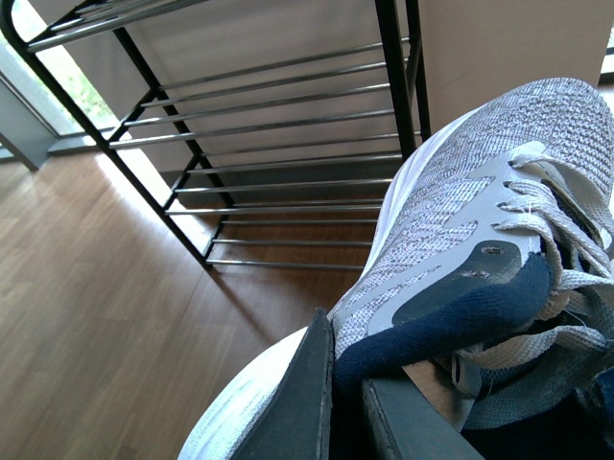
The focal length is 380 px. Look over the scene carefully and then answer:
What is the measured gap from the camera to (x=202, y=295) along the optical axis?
0.97 m

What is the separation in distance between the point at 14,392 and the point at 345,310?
119.8 centimetres

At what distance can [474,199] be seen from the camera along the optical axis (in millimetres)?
114

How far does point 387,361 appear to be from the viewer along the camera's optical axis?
2.84 inches

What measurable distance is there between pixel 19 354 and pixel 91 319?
0.21 meters

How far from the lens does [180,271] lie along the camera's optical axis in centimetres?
105.6

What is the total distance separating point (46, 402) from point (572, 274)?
1.12 metres

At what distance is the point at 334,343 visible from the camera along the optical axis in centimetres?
8.1

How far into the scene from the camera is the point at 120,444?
0.77 meters

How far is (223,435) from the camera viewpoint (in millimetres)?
104

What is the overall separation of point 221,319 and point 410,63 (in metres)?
0.67

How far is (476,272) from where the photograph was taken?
80 millimetres

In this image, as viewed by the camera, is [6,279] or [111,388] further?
[6,279]

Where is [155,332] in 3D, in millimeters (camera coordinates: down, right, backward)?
(241, -372, -936)

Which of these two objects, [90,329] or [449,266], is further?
[90,329]

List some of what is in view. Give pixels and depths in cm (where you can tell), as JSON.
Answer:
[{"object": "grey knit sneaker", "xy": [460, 212], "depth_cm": 11.0}, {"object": "rack", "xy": [289, 163]}]

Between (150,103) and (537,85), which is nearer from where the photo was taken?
(537,85)

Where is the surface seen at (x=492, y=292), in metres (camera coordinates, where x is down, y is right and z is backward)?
(0.011, 0.035, -0.072)
